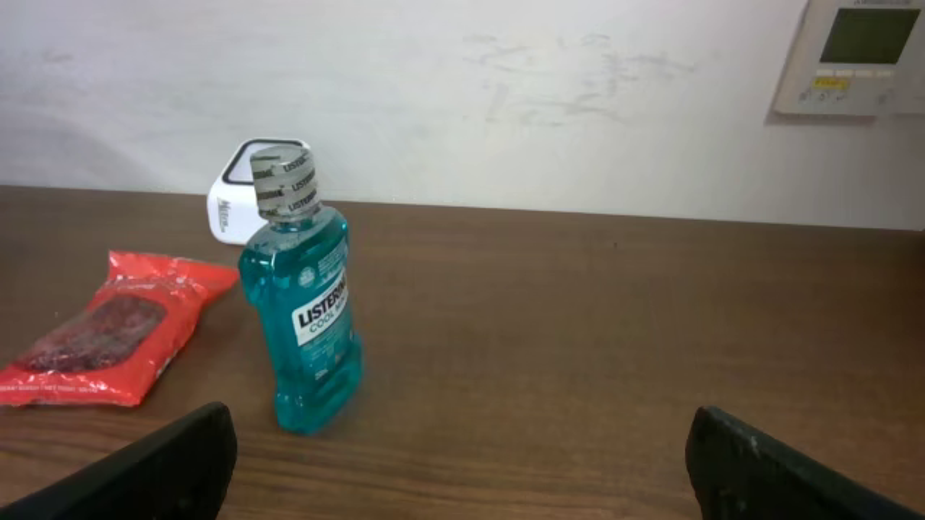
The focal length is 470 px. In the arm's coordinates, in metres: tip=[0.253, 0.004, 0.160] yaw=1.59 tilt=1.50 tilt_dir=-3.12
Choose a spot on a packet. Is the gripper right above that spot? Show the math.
Packet: at (94, 363)
Spot straight below the gripper: below the picture
Offset right in the picture ≈ -0.240 m
Offset up in the picture ≈ 0.169 m
Picture right, in the arm's axes = (cos(yaw), sin(yaw)) = (cos(1.59), sin(1.59)) = (-0.019, 1.000)
Picture up, in the arm's axes = (-sin(yaw), cos(yaw)) = (-1.000, -0.019)
Move = offset right × picture right + offset up × picture up = -0.240 × (-0.019, 1.000) + 0.169 × (-1.000, -0.019) = (-0.164, -0.243) m
Goal = tip + move = (0.253, 0.004) + (-0.164, -0.243) = (0.089, -0.239) m
Distance to move = √((-0.164)² + (-0.243)²) = 0.293 m
Lined up (within 0.02 m)? 0.293 ≥ 0.02, so no
